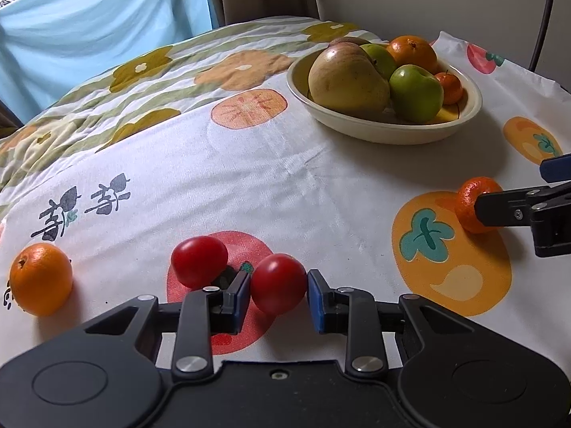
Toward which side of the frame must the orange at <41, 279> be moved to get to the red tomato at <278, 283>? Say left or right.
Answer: right
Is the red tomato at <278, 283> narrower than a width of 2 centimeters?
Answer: no
